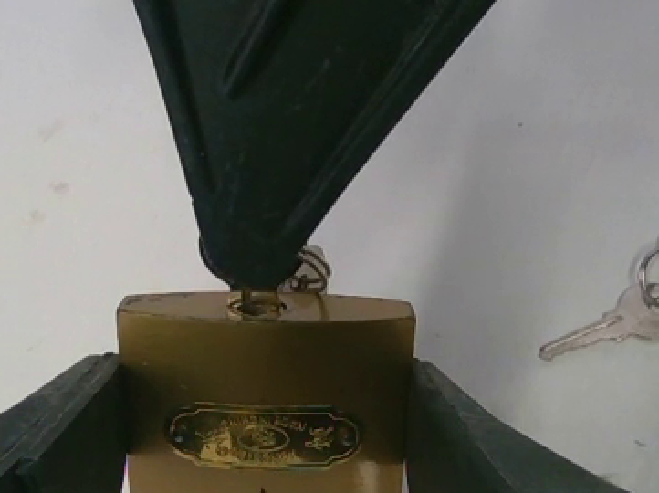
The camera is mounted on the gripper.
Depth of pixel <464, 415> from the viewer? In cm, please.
10.8 centimeters
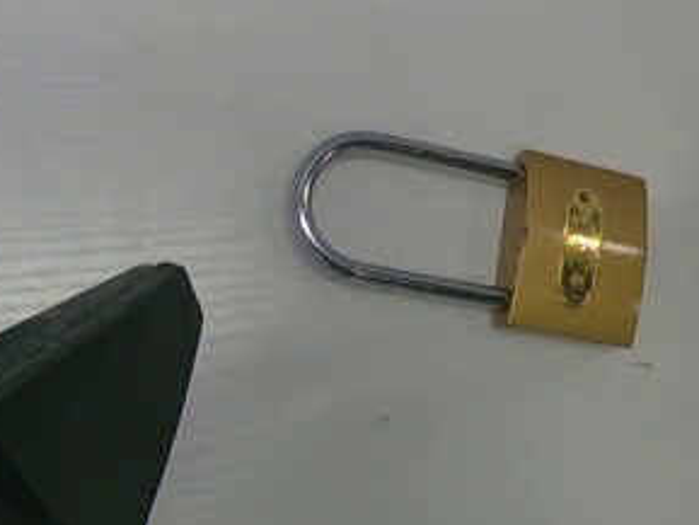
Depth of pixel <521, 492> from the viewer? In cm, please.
29.2 centimeters
